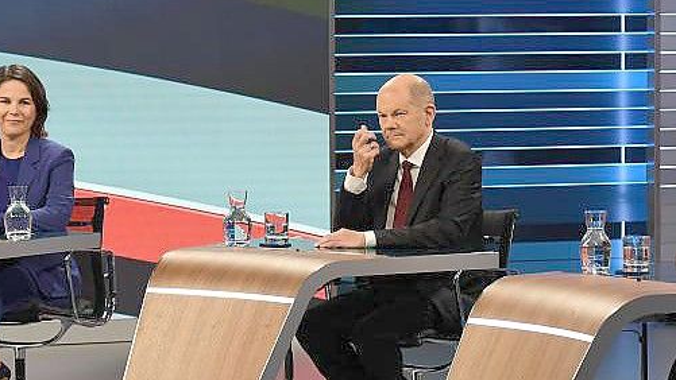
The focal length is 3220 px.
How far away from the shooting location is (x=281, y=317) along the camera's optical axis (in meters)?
8.62

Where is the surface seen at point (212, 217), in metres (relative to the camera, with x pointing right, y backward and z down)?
(-0.61, -15.67, 0.13)

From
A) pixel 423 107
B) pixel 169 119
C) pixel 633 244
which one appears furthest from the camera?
pixel 169 119

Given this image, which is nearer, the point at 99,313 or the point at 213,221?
the point at 99,313

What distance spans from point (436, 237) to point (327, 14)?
596 cm

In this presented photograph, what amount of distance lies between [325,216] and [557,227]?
4.02ft

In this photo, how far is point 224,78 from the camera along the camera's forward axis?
15.6 m

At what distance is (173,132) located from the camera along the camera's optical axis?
15.6 m

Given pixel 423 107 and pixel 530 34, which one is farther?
pixel 530 34

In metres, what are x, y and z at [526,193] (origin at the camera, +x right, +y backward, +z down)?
(0.94, -16.07, 0.02)

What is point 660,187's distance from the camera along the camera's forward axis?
16.1 m

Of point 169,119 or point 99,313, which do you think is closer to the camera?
point 99,313

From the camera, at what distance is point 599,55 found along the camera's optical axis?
634 inches

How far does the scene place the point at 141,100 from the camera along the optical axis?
1552 cm

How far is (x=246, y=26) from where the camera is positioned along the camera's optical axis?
15598 millimetres

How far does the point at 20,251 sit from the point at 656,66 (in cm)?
682

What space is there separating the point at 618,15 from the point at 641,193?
908 millimetres

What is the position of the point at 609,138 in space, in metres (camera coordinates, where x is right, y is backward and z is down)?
(1.36, -16.18, -0.26)

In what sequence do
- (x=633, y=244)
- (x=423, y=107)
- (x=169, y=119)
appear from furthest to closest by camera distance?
(x=169, y=119), (x=423, y=107), (x=633, y=244)

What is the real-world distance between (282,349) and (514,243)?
24.9 ft

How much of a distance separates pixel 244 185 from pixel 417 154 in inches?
218

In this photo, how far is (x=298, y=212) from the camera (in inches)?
619

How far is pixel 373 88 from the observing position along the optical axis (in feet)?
51.4
